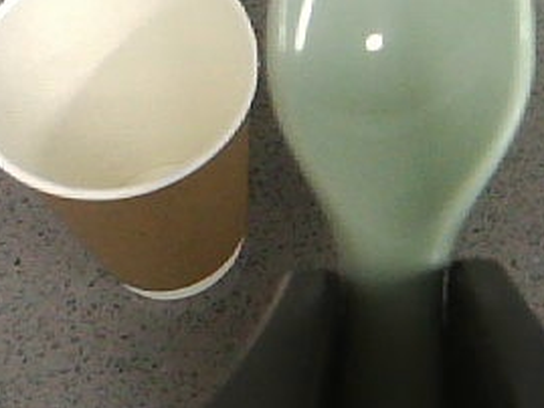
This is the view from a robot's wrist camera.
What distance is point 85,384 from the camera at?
401 mm
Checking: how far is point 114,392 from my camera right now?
399 mm
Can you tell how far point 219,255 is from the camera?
382 mm
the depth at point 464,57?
120 mm
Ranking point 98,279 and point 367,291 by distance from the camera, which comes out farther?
Point 98,279
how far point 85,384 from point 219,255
72 mm
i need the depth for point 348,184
120 mm
